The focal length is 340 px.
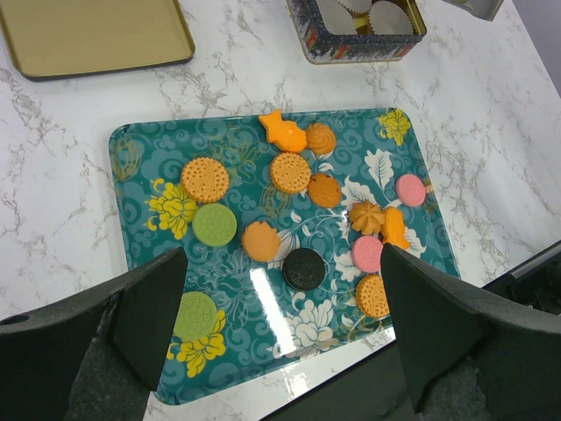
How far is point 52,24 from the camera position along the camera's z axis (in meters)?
0.344

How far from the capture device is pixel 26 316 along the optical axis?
0.077 metres

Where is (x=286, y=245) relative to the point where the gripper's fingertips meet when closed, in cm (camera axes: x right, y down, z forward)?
(0.3, 1.7, 22.5)

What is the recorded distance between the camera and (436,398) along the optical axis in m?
0.096

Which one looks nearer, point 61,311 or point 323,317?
point 61,311

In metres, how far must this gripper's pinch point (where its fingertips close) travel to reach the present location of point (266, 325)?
0.221

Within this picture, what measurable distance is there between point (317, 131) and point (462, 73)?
32.4 cm

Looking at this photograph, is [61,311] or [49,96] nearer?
[61,311]

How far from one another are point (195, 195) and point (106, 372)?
0.878 ft

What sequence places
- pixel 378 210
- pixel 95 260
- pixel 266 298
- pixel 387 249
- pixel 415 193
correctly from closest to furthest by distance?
pixel 387 249 < pixel 95 260 < pixel 266 298 < pixel 378 210 < pixel 415 193

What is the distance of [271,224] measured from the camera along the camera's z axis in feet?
1.226

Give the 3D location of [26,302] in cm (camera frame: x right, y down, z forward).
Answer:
(-21.7, 7.6, 28.5)

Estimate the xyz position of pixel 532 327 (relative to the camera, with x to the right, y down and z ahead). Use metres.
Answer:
(0.046, 0.021, 0.062)

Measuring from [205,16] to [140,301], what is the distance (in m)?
0.412

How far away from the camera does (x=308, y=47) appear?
443 mm

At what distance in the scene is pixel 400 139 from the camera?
47.2cm

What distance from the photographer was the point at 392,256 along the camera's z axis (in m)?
0.134

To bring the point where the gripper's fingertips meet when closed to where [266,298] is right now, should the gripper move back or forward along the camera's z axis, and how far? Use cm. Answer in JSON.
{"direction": "forward", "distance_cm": 20.4}

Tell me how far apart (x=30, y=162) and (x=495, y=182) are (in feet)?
1.968

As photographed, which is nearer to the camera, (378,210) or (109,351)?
(109,351)

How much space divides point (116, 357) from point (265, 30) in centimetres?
44.6

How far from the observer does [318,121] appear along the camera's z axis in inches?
16.91

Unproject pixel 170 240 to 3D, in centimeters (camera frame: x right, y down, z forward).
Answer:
(-11.2, 2.8, 33.4)

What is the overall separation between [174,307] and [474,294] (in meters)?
0.104

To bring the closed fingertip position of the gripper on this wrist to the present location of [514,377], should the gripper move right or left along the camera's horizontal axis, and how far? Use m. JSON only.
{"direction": "right", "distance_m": 0.044}

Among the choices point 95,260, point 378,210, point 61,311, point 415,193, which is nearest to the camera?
point 61,311

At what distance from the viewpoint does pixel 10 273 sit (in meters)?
0.286
